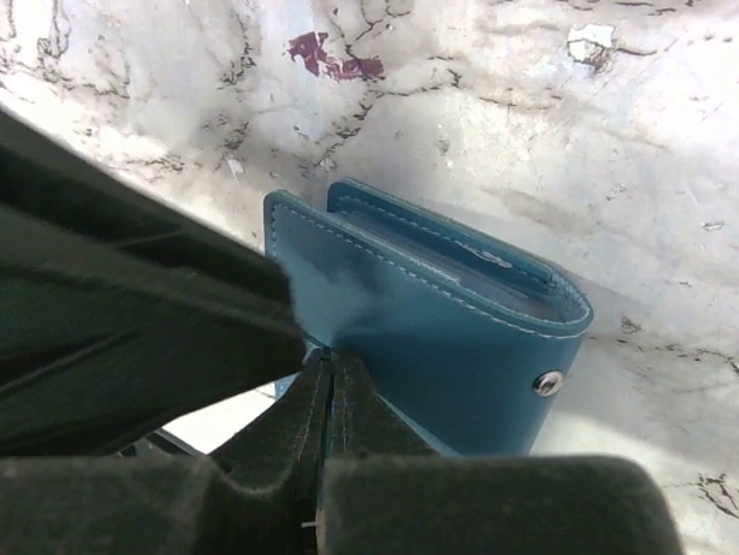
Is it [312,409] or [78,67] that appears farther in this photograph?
[78,67]

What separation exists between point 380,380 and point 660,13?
96 mm

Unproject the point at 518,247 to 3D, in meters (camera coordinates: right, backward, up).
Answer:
(0.032, -0.121, 0.007)

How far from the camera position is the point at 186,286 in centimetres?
9.7

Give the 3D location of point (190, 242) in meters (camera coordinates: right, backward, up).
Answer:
(-0.036, -0.110, 0.007)

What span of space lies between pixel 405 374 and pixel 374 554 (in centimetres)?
10.4

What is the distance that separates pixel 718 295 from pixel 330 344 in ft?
0.29

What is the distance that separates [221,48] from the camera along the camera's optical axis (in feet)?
0.46

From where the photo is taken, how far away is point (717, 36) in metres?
0.08

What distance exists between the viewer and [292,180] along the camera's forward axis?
0.493ft

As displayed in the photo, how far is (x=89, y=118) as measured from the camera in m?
0.19

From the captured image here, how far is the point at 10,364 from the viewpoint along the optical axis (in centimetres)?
8.9

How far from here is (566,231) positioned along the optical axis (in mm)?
113

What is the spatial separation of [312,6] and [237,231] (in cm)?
7.7

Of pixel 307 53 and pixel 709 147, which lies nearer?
pixel 709 147

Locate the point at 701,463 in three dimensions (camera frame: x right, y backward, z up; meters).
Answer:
(0.074, -0.123, -0.042)

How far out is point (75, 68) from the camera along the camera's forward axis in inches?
7.11

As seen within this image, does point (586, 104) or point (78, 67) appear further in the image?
point (78, 67)

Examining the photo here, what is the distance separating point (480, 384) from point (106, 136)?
152 mm

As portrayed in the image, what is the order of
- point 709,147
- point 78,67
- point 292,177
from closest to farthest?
point 709,147, point 292,177, point 78,67

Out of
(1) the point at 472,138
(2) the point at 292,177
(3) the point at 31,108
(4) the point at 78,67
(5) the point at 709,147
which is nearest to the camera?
(5) the point at 709,147

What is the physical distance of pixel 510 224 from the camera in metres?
0.12

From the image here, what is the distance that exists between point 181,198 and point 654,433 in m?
0.15
